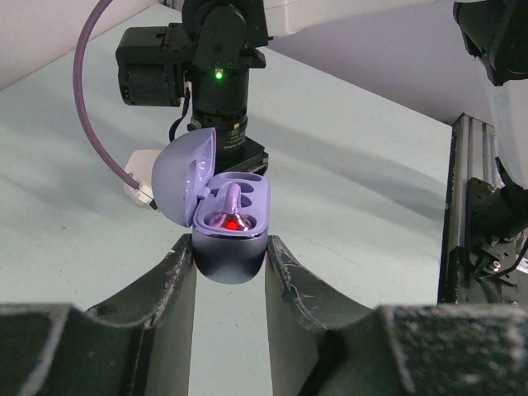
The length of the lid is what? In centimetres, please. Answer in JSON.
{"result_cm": 3.3}

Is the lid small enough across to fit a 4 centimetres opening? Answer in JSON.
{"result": true}

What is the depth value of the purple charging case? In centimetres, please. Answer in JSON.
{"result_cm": 11.9}

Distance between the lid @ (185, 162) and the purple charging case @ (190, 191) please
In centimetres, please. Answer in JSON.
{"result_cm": 1.0}

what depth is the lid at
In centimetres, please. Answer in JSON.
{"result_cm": 12.0}

